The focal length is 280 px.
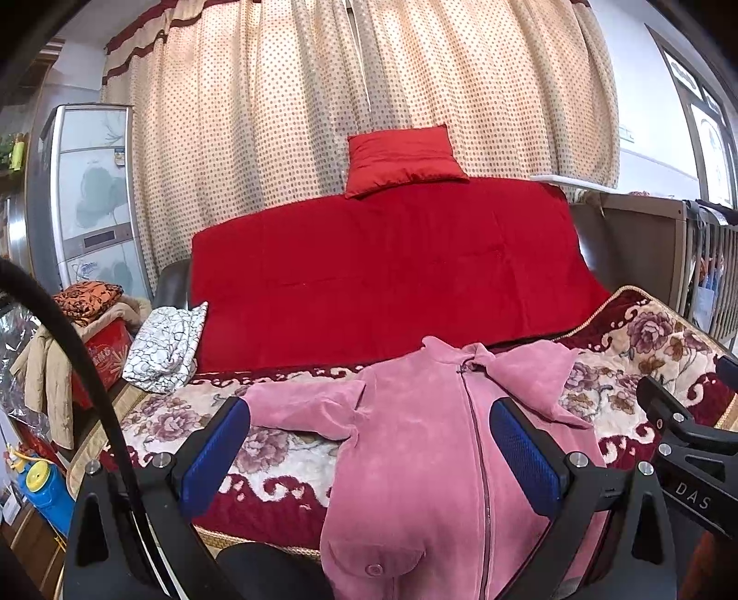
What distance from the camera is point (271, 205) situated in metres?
1.044

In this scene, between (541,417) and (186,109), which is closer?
(541,417)

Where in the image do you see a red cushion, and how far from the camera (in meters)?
(401, 157), 0.864 meters

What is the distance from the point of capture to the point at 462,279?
74.0cm

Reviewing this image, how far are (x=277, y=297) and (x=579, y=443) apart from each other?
820 millimetres

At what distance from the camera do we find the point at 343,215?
0.843m

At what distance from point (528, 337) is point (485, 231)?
0.328 m

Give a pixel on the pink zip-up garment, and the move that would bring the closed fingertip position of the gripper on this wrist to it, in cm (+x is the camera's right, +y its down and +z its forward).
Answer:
(415, 453), offset (7.0, 16.4, 24.5)

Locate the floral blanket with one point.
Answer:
(646,351)

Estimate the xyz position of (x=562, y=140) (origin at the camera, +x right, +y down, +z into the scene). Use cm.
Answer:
(98.0, -89.0, 96.3)

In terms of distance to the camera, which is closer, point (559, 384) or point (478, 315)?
point (559, 384)

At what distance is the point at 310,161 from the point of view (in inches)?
38.90

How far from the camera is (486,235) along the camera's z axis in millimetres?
752

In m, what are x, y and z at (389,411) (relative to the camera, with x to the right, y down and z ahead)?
(0.038, 0.166, 0.476)

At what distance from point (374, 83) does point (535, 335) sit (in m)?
1.165

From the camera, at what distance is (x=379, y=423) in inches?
17.78

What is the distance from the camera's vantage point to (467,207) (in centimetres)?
77.6

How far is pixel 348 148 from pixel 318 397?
974 mm

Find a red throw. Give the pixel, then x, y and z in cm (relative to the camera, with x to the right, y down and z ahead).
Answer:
[383, 277], at (4.4, -11.0, 78.6)

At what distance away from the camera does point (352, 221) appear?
834 millimetres

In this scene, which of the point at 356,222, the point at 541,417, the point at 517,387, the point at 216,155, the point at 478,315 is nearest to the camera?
the point at 541,417
